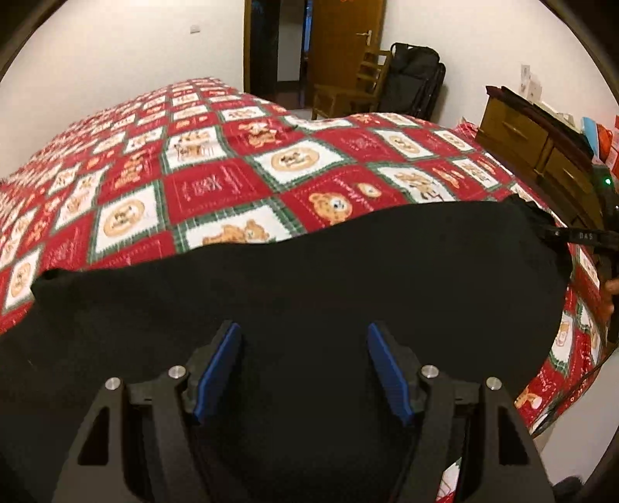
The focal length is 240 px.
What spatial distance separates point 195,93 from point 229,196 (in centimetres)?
62.5

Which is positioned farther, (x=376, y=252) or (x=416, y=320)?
(x=376, y=252)

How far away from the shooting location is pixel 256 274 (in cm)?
13.3

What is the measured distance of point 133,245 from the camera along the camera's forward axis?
168 millimetres

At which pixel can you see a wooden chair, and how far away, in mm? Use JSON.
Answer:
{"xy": [348, 93], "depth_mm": 1416}

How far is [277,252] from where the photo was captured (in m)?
0.145

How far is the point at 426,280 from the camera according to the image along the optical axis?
5.29 inches

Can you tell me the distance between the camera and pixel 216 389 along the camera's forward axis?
0.074 meters

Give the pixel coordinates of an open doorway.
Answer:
(279,50)

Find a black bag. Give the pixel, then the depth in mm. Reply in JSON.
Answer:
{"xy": [413, 85], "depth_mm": 1140}

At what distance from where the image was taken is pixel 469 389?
0.061 meters

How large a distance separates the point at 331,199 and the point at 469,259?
0.123 m

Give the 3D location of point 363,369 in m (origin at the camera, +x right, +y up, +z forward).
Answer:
(0.030, -0.051, 0.104)

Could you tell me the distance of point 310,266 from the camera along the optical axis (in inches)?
5.47

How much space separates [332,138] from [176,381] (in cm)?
29.6

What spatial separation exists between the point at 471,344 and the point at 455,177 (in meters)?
0.255

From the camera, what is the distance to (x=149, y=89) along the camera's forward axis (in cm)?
125.5

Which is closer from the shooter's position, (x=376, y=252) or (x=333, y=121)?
(x=376, y=252)

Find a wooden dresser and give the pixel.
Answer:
(542, 147)

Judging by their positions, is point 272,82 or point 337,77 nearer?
point 337,77

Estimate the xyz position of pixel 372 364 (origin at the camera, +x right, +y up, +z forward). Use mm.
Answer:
(35, -50, 106)
